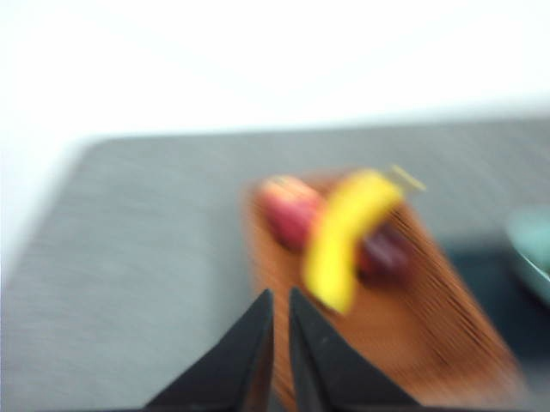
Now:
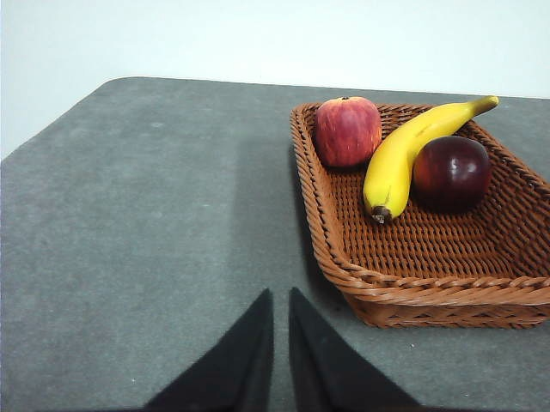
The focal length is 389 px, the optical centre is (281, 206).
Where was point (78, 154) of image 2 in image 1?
[70, 255]
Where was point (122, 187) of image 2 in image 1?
[112, 290]
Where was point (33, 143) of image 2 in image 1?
[29, 246]
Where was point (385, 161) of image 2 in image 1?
[324, 257]
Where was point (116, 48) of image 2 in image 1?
[88, 123]
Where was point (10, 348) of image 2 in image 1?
out of view
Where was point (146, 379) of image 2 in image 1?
out of view
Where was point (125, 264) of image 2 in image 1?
[124, 375]
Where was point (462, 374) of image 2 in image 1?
out of view
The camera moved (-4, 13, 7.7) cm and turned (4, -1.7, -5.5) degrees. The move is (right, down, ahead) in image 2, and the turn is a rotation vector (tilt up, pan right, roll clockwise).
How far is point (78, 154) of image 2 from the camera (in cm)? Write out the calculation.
Same point in image 1: (70, 255)
Lens distortion: small
Without the rotation = (70, 255) rotated by (-4, 1.7, 5.5) degrees = (78, 262)
Disparity in y = 262 - 154 = 108 px
Pixels from centre = 262 - 206 = 56 px
Depth = (focal length · move down - pixels from centre · move ahead) / disparity = (389 · 13 - 56 · 7.7) / 108 = (5057 - 431.2) / 108 = 4625.8 / 108 = 42.8 cm
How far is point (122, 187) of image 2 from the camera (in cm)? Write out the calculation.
Same point in image 1: (112, 290)
Lens distortion: small
Without the rotation = (112, 290) rotated by (-4, 1.7, 5.5) degrees = (114, 301)
Disparity in y = 301 - 187 = 114 px
Pixels from centre = 301 - 206 = 95 px
Depth = (focal length · move down - pixels from centre · move ahead) / disparity = (389 · 13 - 95 · 7.7) / 114 = (5057 - 731.5) / 114 = 4325.5 / 114 = 37.9 cm
